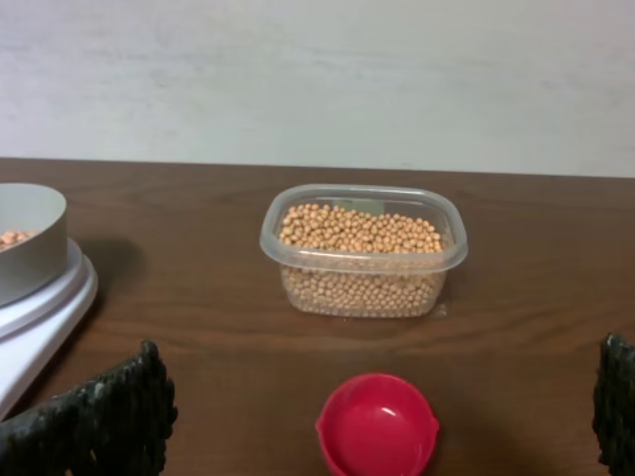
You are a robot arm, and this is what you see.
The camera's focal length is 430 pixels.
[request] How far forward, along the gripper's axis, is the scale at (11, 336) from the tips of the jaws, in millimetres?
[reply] 158 mm
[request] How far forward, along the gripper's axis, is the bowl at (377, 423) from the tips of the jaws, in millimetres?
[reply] 112 mm
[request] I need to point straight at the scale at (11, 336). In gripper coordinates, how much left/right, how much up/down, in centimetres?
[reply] 24.6 cm left, 10.9 cm down
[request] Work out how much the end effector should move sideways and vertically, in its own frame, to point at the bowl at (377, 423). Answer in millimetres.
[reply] 1 mm right, 135 mm down
